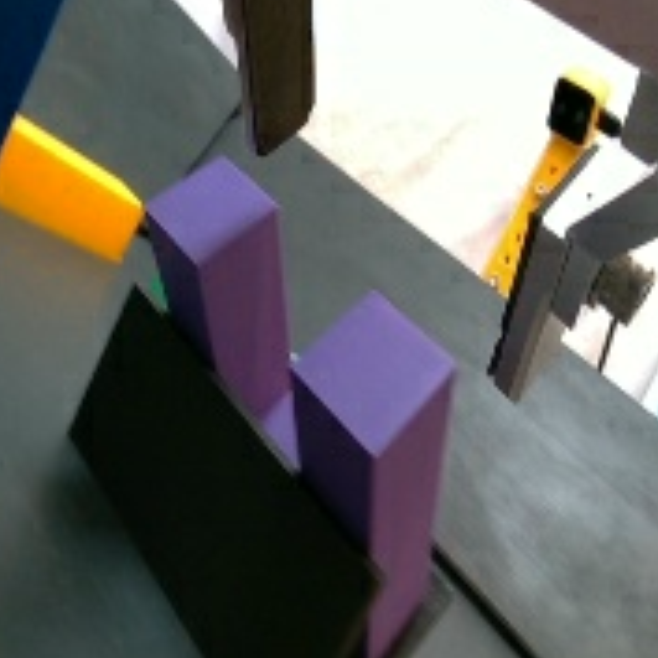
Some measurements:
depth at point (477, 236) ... 632 millimetres
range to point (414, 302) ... 505 millimetres
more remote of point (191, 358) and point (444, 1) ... Point (444, 1)
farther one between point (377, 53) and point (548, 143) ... Point (377, 53)
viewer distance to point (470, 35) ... 677 millimetres
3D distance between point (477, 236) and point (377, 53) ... 228 millimetres
